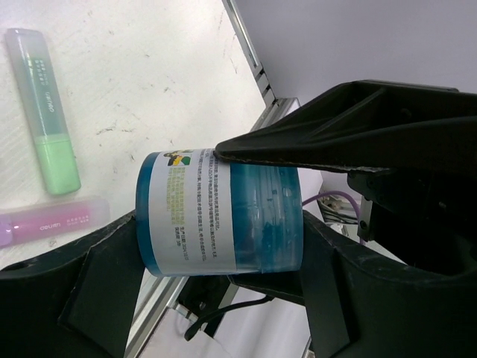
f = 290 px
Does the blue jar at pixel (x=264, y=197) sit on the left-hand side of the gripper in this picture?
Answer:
nope
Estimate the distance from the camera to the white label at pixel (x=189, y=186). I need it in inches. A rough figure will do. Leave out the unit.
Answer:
5
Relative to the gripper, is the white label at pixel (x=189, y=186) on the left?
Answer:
yep
